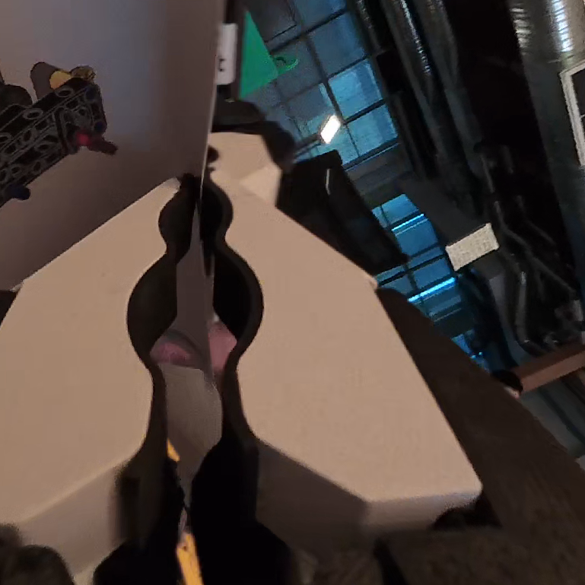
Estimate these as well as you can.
Question: Calculate the distance from the surface at <204, 215> to the surface at <42, 63>. Measure in millimetres. Tell me briefly.
Answer: That's roughly 45 mm.

Question: Let me know the depth of the surface at <146, 505>. Measure in millimetres. Tell me briefly.
Answer: 73 mm or so.

Question: depth check: the surface at <139, 231> vs the surface at <521, 17>, which is farther
Tell me briefly.
Answer: The surface at <521, 17> is further.

Question: Work out how far the surface at <31, 434> is from the camera's viewpoint. Measure in millimetres. Tell me briefly.
Answer: The camera is 71 mm from the surface at <31, 434>.

Question: From where this photo was taken, how far away is the surface at <189, 176> in millimetres? Tell me briefly.
Answer: The camera is 129 mm from the surface at <189, 176>.

Question: How far does the surface at <42, 63> lie from the point of view of this shot in millimetres? Tell me briefly.
Answer: 115 mm or so.

Question: Measure how far the surface at <31, 434> and the surface at <146, 505> are from each other. Measure in millimetres. Tell me briefly.
Answer: Roughly 16 mm.

Question: Where along the depth axis is the surface at <204, 215>, counting from the camera in millimetres? Tell me briefly.
Answer: The camera is 125 mm from the surface at <204, 215>.

